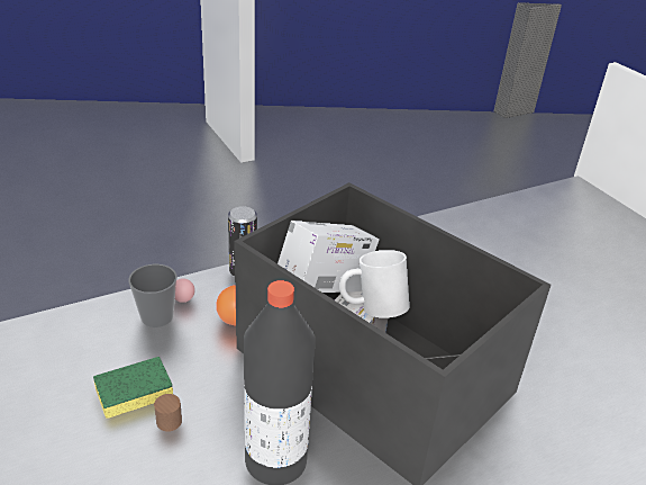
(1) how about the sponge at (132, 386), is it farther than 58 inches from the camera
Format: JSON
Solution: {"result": false}
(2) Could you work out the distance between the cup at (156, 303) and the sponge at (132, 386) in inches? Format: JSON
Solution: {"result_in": 6.4}
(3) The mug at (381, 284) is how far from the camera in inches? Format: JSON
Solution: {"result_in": 41.8}
